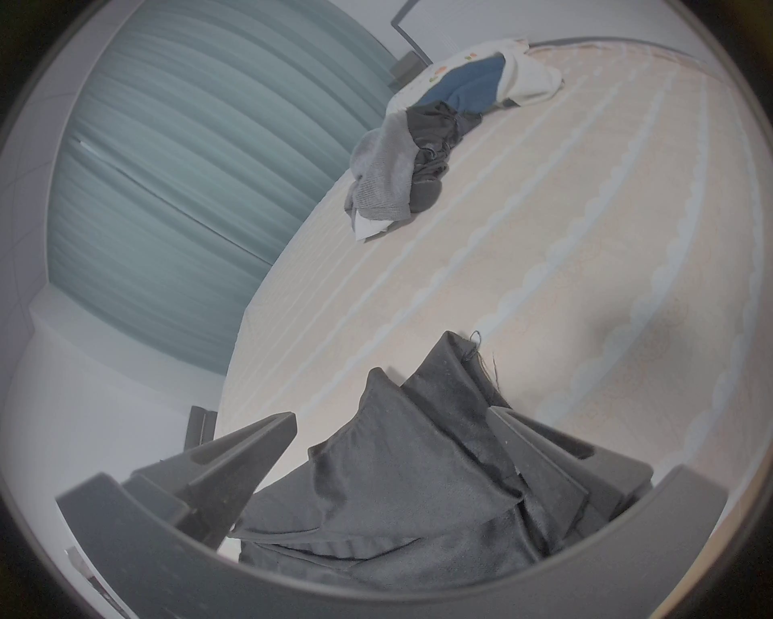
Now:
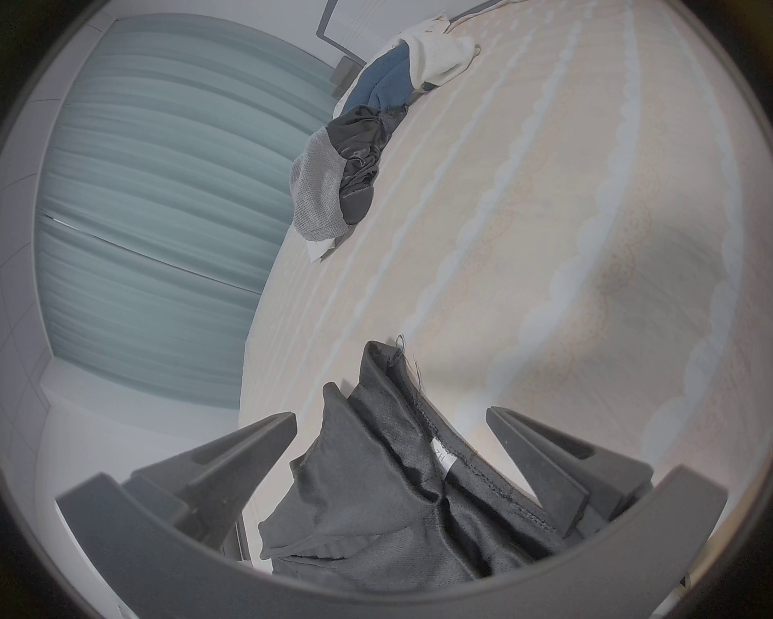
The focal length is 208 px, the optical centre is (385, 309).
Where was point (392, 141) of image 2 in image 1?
[464, 144]
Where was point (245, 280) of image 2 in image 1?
[258, 247]
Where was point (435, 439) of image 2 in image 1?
hidden
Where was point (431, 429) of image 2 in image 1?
hidden
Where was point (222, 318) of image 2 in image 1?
[227, 280]
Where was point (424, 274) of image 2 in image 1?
[509, 277]
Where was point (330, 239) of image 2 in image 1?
[388, 221]
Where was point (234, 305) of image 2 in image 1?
[241, 269]
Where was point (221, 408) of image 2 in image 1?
[207, 371]
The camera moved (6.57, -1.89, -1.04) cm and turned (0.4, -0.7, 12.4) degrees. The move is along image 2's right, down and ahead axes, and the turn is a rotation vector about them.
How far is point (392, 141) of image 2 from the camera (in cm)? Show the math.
Same point in image 1: (464, 144)
Lens distortion: too large to triangulate
Estimated depth ≈ 31.3 cm
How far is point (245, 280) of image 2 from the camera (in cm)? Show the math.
Same point in image 1: (258, 247)
Lens distortion: too large to triangulate
Estimated depth ≈ 144.7 cm
